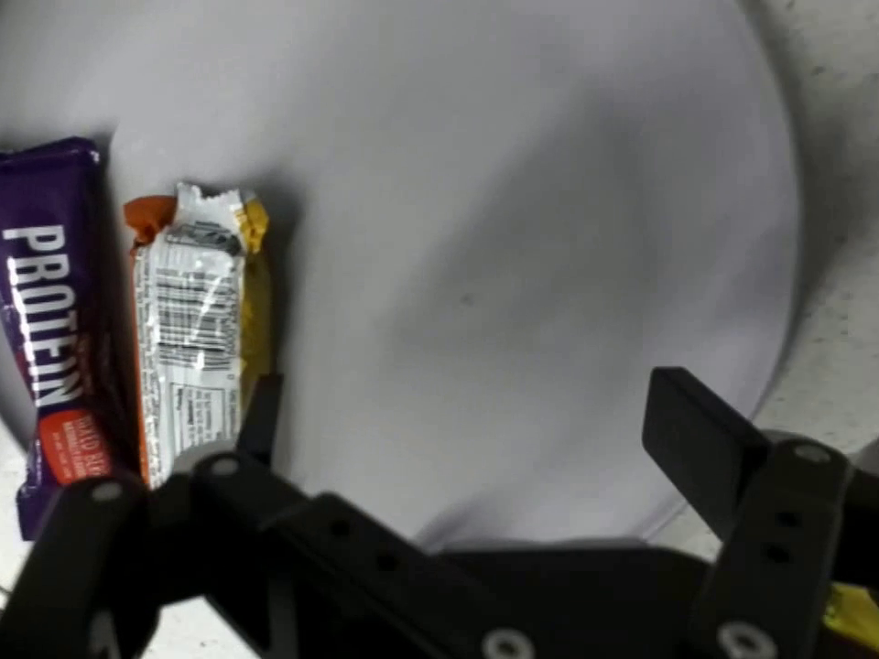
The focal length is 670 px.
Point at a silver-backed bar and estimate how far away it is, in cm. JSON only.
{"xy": [192, 339], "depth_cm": 20.4}
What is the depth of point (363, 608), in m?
0.080
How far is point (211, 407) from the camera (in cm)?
21.3
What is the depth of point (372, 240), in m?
0.212
